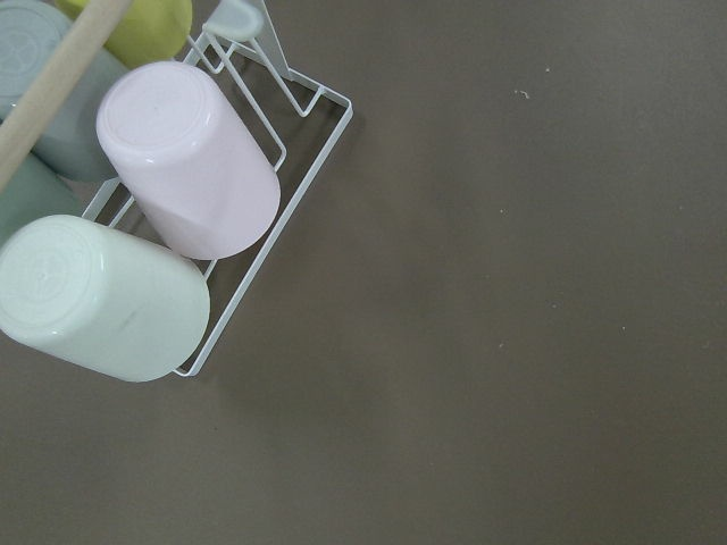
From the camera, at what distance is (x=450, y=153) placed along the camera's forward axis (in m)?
0.388

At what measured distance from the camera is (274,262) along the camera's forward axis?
38.1cm

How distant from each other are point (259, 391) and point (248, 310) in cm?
5.7

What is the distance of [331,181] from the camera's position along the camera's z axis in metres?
0.390

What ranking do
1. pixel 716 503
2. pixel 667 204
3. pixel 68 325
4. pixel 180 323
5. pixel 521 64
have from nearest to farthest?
pixel 68 325 < pixel 180 323 < pixel 716 503 < pixel 667 204 < pixel 521 64

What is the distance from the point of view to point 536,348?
360 mm

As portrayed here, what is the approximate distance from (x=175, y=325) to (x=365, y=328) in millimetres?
142

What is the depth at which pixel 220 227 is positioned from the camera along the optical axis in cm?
27.3

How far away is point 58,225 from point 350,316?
19.6 centimetres

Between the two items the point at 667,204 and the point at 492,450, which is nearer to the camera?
the point at 492,450

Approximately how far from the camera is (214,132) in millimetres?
234

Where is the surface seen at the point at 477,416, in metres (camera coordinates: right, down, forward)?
(0.076, 0.094, 0.354)

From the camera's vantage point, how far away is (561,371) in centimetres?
35.6

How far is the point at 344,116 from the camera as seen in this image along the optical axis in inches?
15.28

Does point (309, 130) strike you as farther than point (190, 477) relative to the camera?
Yes

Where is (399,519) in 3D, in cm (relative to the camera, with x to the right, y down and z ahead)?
(2.3, 16.0, 34.5)

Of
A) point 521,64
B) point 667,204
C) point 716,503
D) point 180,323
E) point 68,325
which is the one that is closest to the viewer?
point 68,325

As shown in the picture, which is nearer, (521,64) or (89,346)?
(89,346)

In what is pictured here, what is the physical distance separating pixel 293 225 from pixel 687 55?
1.049 feet

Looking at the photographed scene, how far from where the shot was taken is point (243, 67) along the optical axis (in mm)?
411

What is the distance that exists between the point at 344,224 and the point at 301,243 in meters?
0.034

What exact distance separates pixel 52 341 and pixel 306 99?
25.9 cm

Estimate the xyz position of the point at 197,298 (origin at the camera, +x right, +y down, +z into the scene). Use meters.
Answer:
(-0.088, 0.012, 0.280)
